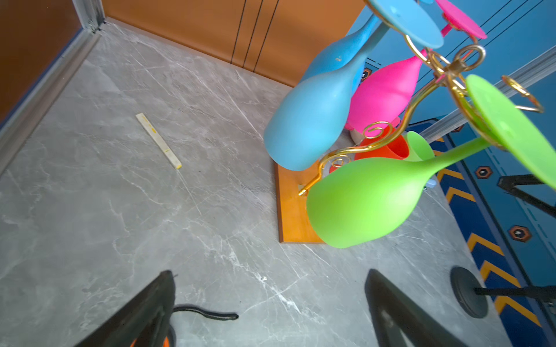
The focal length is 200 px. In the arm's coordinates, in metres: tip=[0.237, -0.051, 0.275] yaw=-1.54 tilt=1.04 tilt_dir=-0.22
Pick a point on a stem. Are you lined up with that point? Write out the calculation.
Stem: pixel (458, 153)
Spot straight below the gripper: (203, 289)
Error right in the image ≈ 0.123 m
Error up in the image ≈ 0.071 m
Image right, in the arm's axes = (cos(yaw), sin(yaw)) = (cos(-1.54), sin(-1.54)) = (0.031, -1.000)
Image up, in the arm's axes = (-sin(yaw), cos(yaw)) = (1.000, 0.031)
Move = error right * image right + error up * image up = 0.123 * (0.031, -1.000) + 0.071 * (1.000, 0.031) = (0.075, -0.121) m
New position = tip + move = (0.237, -0.051) + (0.075, -0.121) = (0.312, -0.172) m
Length of the move = sqrt(0.075^2 + (-0.121)^2) = 0.142 m
Lined up (within 0.02 m)? 0.142 >= 0.02, so no
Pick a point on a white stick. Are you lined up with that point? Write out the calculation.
White stick: pixel (141, 118)
Spot straight below the gripper: (203, 289)
Error right in the image ≈ -0.160 m
Error up in the image ≈ 0.274 m
Image right, in the arm's axes = (cos(yaw), sin(yaw)) = (cos(-1.54), sin(-1.54)) = (0.031, -1.000)
Image up, in the arm's axes = (-sin(yaw), cos(yaw)) = (1.000, 0.031)
Move = error right * image right + error up * image up = -0.160 * (0.031, -1.000) + 0.274 * (1.000, 0.031) = (0.269, 0.168) m
New position = tip + move = (0.237, -0.051) + (0.269, 0.168) = (0.506, 0.117) m
Length of the move = sqrt(0.269^2 + 0.168^2) = 0.317 m
Lined up (within 0.02 m)? 0.317 >= 0.02, so no
